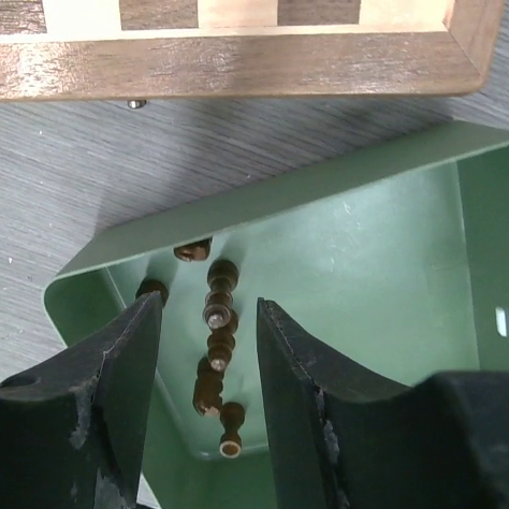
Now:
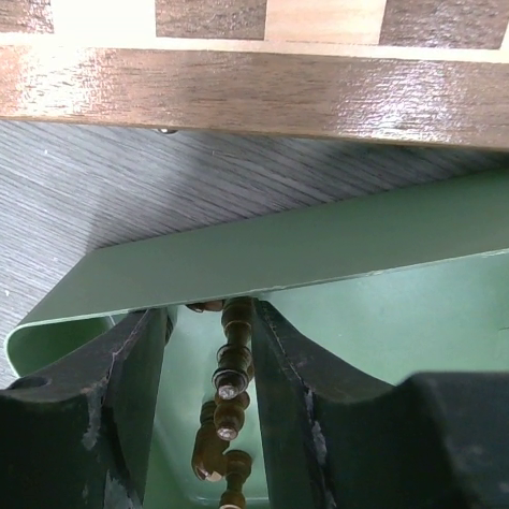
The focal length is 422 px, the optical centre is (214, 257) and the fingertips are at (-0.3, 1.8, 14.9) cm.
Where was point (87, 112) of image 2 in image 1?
[73, 90]
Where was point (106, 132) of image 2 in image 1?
[88, 113]
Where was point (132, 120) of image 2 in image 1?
[108, 94]
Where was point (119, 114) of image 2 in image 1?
[98, 90]
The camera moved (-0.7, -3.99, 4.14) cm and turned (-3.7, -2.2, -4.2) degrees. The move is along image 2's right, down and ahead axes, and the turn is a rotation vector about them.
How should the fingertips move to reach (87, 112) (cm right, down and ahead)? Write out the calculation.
Same point in image 1: (73, 90)
Lens distortion: small
Without the rotation = (73, 90) rotated by (3.7, 2.2, 4.2) degrees = (101, 50)
Disparity in y = 50 - 112 = -62 px
Pixels from centre = 50 - 257 = -207 px
Depth = (focal length * move down - pixels from centre * move ahead) / disparity = (422 * (-3.99) - (-207) * 4.14) / (-62) = (-1683.78 - (-856.98)) / (-62) = -826.8 / (-62) = 13.3 cm
Right of the camera = (x - centre x) * depth / focal length = (87 - 214) * 13.3 / 422 = -4.0 cm
Down from the camera = (y - centre y) * depth / focal length = (112 - 257) * 13.3 / 422 = -4.6 cm
Offset = (right, down, depth) - fingertips = (-4.0, -4.6, 13.3) - (-0.3, 1.8, 14.9) = (-3.7, -6.4, -1.6) cm
Would the fingertips close on that exact spot? no
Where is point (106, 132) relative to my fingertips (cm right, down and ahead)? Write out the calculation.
Same point in image 1: (88, 113)
Lens distortion: small
Without the rotation = (88, 113) rotated by (3.7, 2.2, 4.2) degrees = (115, 75)
Disparity in y = 75 - 132 = -57 px
Pixels from centre = 75 - 257 = -182 px
Depth = (focal length * move down - pixels from centre * move ahead) / disparity = (422 * (-3.99) - (-182) * 4.14) / (-57) = (-1683.78 - (-753.48)) / (-57) = -930.3 / (-57) = 16.3 cm
Right of the camera = (x - centre x) * depth / focal length = (106 - 214) * 16.3 / 422 = -4.2 cm
Down from the camera = (y - centre y) * depth / focal length = (132 - 257) * 16.3 / 422 = -4.8 cm
Offset = (right, down, depth) - fingertips = (-4.2, -4.8, 16.3) - (-0.3, 1.8, 14.9) = (-3.9, -6.6, 1.4) cm
Would the fingertips close on that exact spot? no
